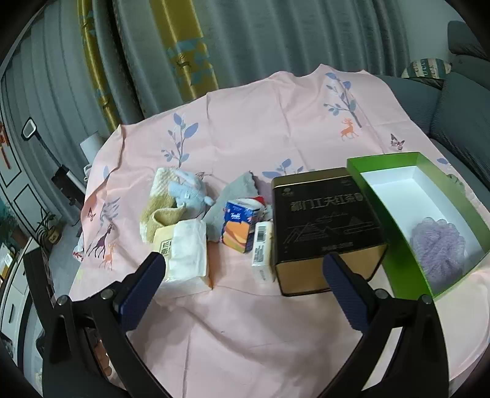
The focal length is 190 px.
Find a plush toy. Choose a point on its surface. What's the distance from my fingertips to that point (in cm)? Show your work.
Where the fingertips would meet: pixel (247, 251), depth ≈ 12.9 cm
Plush toy: pixel (189, 192), depth ≈ 35.2 cm
Ahead = object depth − fingertip depth = 35.2 − 12.9 = 22.3 cm
Right of the fingertips ≈ -10.9 cm
Down from the fingertips ≈ -5.0 cm
Straight-line distance = √(ahead² + right² + down²) = √(22.3² + (-10.9)² + (-5.0)²) = 25.3 cm
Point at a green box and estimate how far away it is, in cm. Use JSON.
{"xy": [402, 191], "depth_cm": 29.1}
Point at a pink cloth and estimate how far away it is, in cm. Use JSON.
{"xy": [239, 339], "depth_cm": 18.6}
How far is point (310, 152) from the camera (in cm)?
47.7
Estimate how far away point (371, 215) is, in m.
0.17
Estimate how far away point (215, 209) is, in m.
0.37
